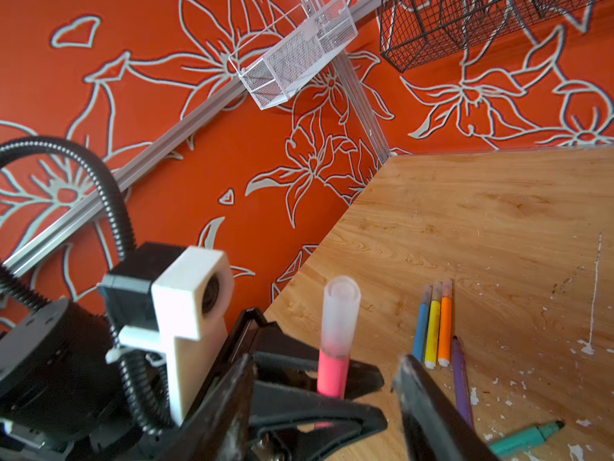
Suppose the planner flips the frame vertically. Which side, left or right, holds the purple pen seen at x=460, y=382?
Right.
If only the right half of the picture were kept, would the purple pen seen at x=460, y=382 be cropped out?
No.
